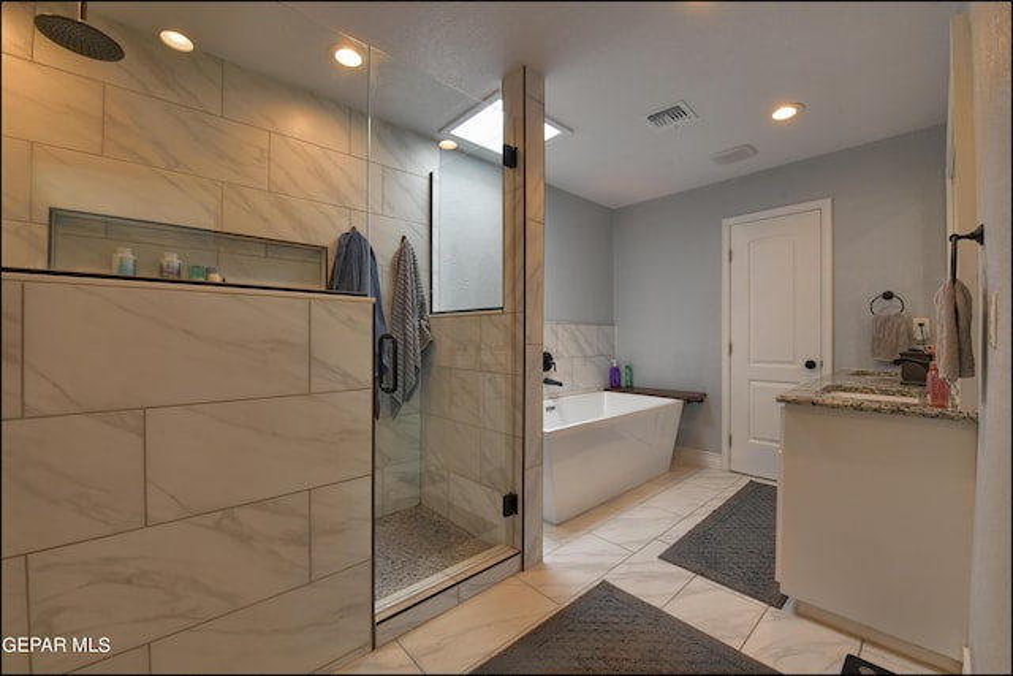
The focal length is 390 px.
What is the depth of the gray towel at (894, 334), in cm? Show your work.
Edge pixels: (890, 313), (890, 361)
Actual size ~ 30.6 cm
Size in the image = 361 - 313 = 48 px
Depth = focal length * actual size / size in the image = 390 * 30.6 / 48 = 248.6 cm
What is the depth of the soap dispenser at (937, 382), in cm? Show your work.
Edge pixels: (935, 361), (935, 407)
Actual size ~ 17.3 cm
Size in the image = 407 - 361 = 46 px
Depth = focal length * actual size / size in the image = 390 * 17.3 / 46 = 146.7 cm
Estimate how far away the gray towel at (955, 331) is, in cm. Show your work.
Edge pixels: (950, 279), (955, 382)
Actual size ~ 32.0 cm
Size in the image = sqrt((955 - 950)**2 + (382 - 279)**2) = 103 px
Depth = focal length * actual size / size in the image = 390 * 32.0 / 103 = 121.2 cm
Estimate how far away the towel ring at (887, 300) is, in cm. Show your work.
Edge pixels: (868, 304), (904, 302)
Actual size ~ 24.1 cm
Size in the image = sqrt((904 - 868)**2 + (304 - 302)**2) = 36 px
Depth = focal length * actual size / size in the image = 390 * 24.1 / 36 = 261.1 cm
